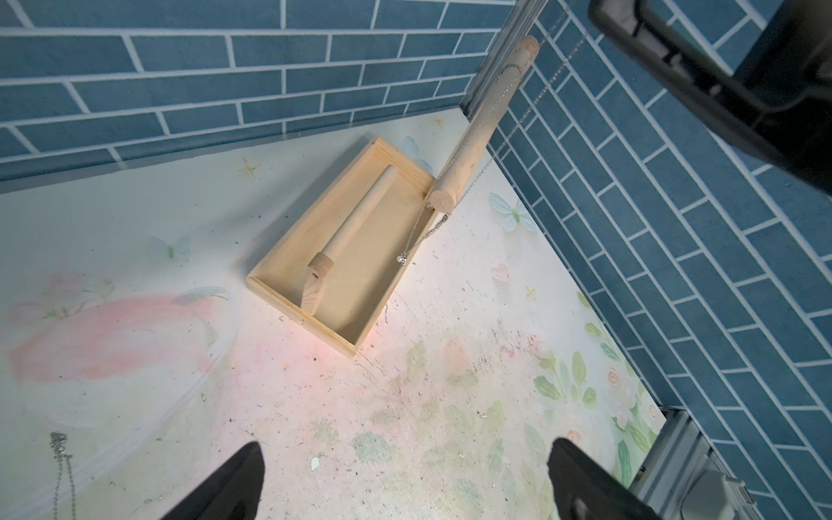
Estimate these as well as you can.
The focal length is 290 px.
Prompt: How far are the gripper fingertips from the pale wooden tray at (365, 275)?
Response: 332 millimeters.

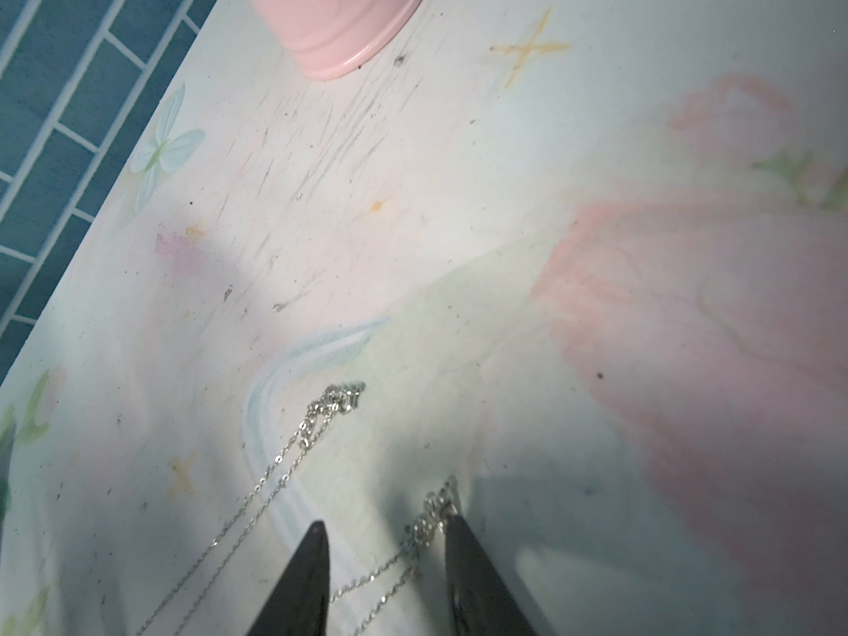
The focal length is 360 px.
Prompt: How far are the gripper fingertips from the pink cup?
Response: 195 millimeters.

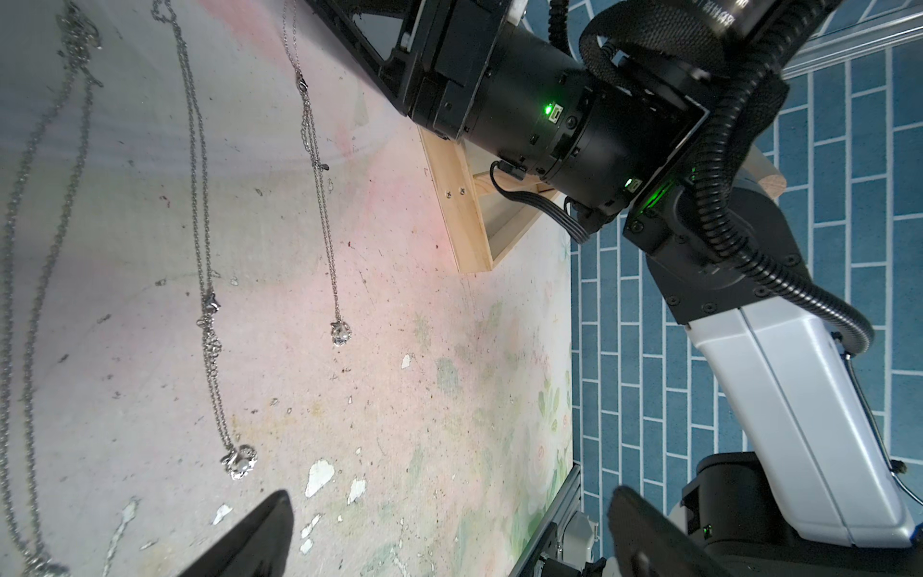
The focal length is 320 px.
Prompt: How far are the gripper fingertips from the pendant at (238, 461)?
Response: 132 millimeters.

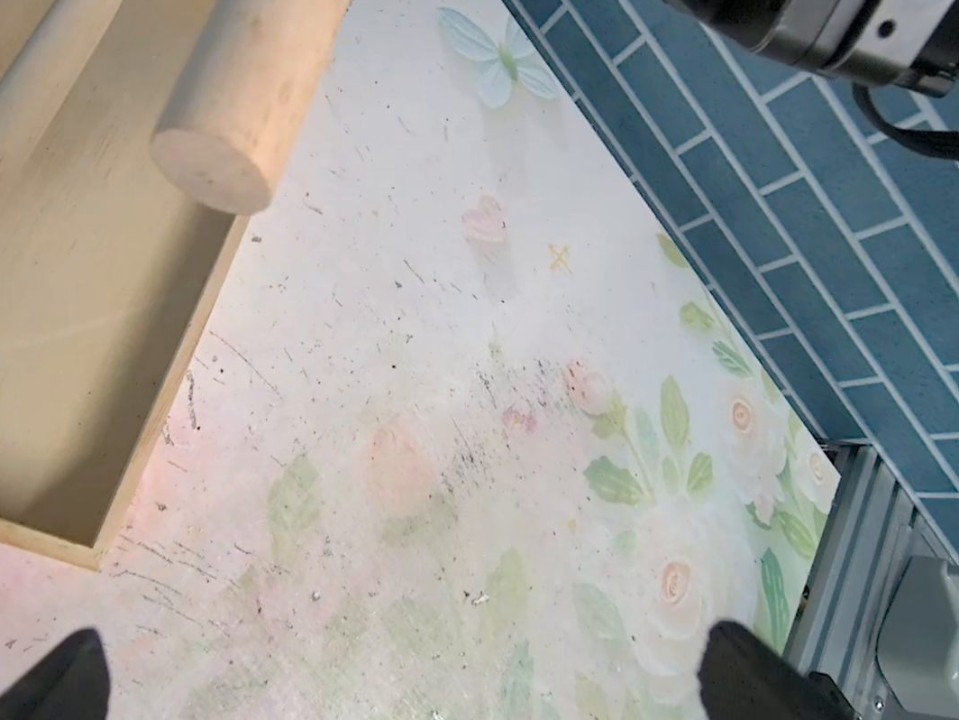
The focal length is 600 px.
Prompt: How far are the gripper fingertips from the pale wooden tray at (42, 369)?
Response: 245 millimeters.

